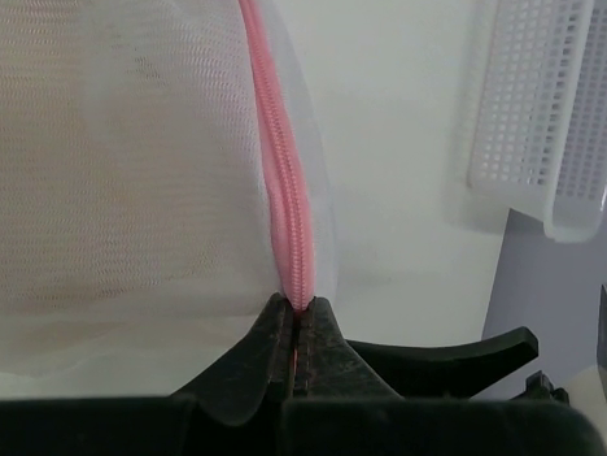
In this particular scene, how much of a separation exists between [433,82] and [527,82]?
115mm

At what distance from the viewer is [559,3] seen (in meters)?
0.49

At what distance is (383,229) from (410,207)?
48 millimetres

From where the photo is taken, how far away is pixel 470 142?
1.830 ft

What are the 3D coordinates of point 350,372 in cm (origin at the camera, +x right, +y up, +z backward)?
(0.8, -2.5, -8.7)

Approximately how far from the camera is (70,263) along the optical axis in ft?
0.66

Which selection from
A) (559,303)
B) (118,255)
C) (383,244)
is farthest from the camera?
(559,303)

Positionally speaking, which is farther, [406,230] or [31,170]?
[406,230]

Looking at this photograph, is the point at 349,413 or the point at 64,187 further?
the point at 64,187

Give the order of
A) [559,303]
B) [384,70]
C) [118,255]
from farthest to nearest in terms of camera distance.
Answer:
[559,303] > [384,70] > [118,255]

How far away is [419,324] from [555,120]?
246 millimetres

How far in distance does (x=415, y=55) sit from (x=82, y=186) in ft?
1.09

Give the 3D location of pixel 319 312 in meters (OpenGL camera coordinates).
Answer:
(0.004, -0.021, -0.125)

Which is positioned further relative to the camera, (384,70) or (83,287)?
(384,70)

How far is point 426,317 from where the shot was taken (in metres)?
0.56

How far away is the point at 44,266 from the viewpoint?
0.20m

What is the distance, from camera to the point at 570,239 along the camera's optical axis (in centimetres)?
56.5

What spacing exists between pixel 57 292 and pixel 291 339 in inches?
5.33

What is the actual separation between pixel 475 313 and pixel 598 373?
0.43 meters

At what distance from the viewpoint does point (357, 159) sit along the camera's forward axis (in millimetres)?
406

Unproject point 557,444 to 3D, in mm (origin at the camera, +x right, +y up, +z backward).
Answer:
(16, -14, -31)

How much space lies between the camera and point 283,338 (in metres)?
0.11

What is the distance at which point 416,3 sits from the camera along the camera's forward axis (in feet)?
1.41
